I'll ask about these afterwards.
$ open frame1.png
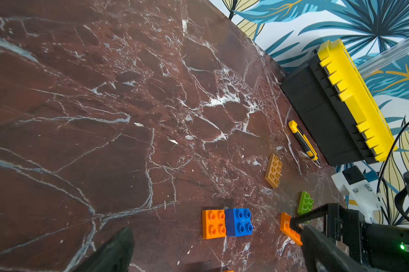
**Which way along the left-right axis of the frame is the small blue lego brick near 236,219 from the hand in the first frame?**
right

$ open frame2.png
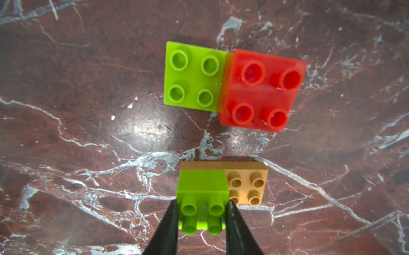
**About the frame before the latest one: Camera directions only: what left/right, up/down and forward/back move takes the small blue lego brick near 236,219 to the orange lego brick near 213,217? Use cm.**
3.2 centimeters to the left, 0.4 centimeters up, 0.3 centimeters back

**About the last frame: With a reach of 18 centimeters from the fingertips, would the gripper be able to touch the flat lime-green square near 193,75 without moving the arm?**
yes

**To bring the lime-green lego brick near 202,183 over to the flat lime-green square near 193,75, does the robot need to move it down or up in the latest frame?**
up

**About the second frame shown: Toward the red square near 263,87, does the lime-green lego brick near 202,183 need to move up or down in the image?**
up

